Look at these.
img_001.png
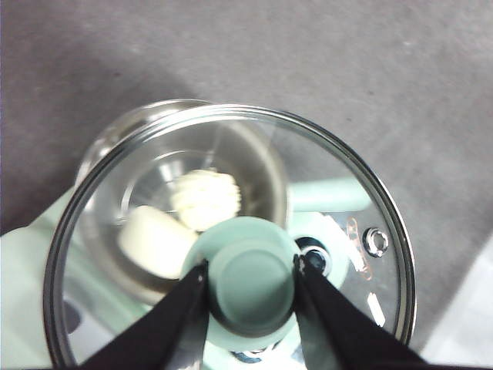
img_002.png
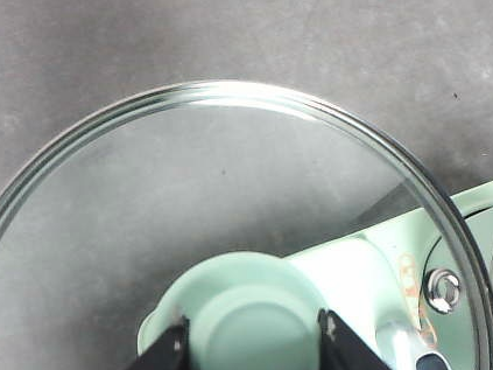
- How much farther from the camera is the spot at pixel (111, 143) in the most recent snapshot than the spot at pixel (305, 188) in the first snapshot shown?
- 0.113 m
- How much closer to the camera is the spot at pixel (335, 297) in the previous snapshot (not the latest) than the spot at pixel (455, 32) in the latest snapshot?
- 0.407 m
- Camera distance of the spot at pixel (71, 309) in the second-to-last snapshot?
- approximately 0.237 m
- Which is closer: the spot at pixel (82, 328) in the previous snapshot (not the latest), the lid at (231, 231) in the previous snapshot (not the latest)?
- the lid at (231, 231) in the previous snapshot (not the latest)
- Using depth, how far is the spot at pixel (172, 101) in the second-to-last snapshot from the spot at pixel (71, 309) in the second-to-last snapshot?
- approximately 0.166 m
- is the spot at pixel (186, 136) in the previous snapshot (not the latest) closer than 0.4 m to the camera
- yes
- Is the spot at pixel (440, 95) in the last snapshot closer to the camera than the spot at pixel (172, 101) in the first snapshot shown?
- no
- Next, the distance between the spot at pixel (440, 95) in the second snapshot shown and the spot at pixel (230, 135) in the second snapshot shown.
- approximately 0.196 m
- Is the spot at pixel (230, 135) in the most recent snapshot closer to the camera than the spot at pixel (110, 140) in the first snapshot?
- no
